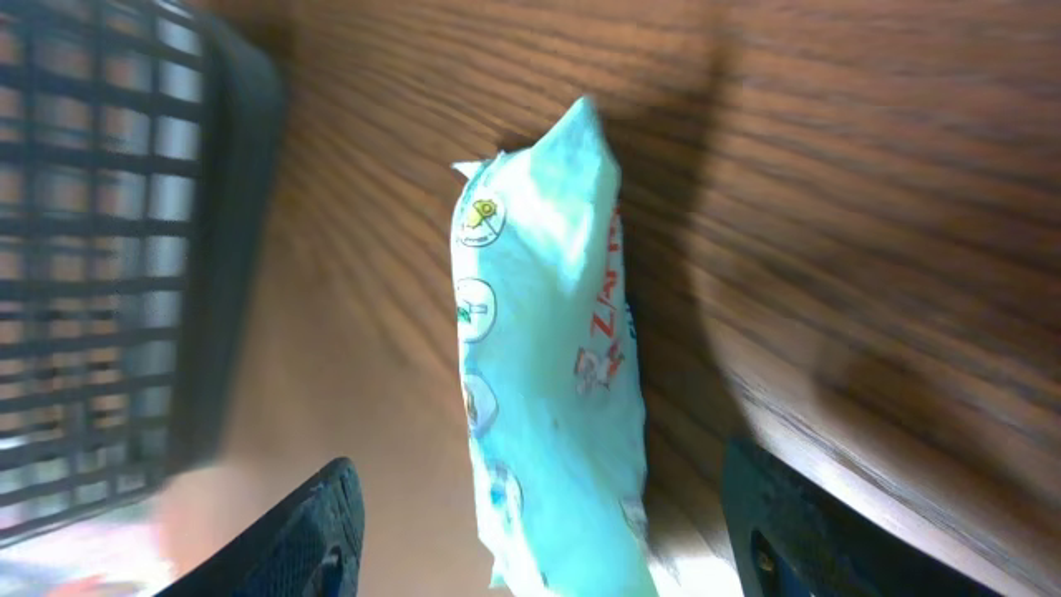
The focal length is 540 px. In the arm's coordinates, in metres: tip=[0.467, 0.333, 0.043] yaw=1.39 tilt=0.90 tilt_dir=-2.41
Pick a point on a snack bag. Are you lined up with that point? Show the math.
Snack bag: pixel (554, 405)
Where the gripper would land if lowered straight down: (631, 462)
Offset right in the image ≈ -0.008 m
Offset up in the image ≈ 0.013 m
Image right, in the arm's axes = (cos(yaw), sin(yaw)) = (cos(1.39), sin(1.39)) = (0.180, 0.984)
Image up, in the arm's axes = (-sin(yaw), cos(yaw)) = (-0.984, 0.180)
Move = offset right × image right + offset up × image up = -0.008 × (0.180, 0.984) + 0.013 × (-0.984, 0.180) = (-0.014, -0.006) m
Target = tip + move = (0.467, 0.333) + (-0.014, -0.006) = (0.453, 0.327) m
Length of the move = √((-0.014)² + (-0.006)²) = 0.015 m
Lined up (within 0.02 m)? 0.015 < 0.02, so yes
